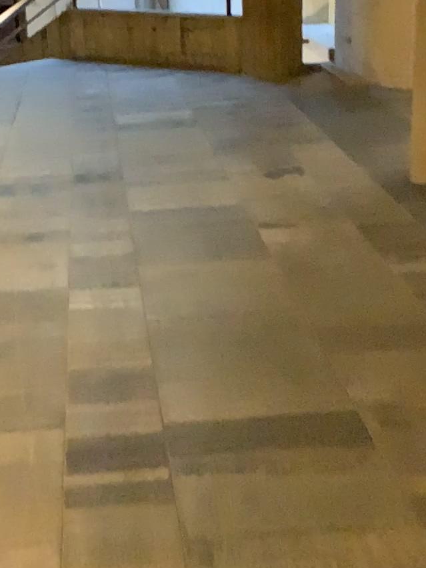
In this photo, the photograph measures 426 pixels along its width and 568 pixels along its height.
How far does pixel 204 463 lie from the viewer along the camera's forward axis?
310 centimetres

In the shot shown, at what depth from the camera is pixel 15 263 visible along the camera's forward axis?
4791 mm

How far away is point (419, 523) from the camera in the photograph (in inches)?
110

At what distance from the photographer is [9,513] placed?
2.86 meters

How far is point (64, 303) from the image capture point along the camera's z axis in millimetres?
4329

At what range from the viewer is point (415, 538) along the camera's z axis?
8.97 feet

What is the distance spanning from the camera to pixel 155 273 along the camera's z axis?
461 centimetres
